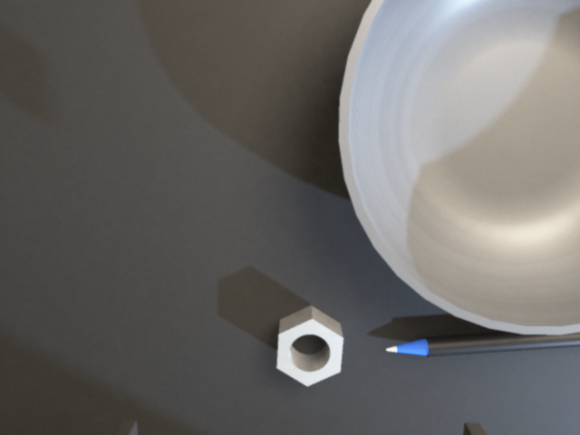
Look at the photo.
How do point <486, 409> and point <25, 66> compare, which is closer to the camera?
point <25, 66>
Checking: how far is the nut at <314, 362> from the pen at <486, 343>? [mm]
~71 mm
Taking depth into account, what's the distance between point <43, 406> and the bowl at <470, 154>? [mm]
~213 mm
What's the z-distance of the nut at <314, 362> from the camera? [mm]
~183 mm
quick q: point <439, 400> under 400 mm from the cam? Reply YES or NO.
YES
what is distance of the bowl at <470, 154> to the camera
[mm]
~168 mm
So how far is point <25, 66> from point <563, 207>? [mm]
~214 mm
